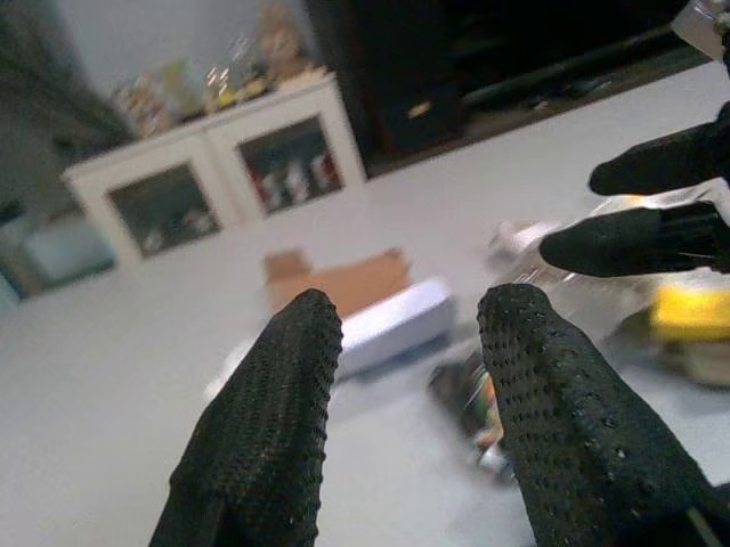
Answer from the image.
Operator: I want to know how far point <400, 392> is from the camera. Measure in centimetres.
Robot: 34.8 centimetres.
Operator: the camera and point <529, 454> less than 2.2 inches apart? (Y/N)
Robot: N.
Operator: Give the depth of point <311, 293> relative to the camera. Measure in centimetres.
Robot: 9.3 centimetres.
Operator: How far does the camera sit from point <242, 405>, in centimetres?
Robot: 6.6 centimetres.
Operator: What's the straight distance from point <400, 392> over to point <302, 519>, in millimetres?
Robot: 291 millimetres.
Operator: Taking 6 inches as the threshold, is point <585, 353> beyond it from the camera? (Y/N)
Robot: N.
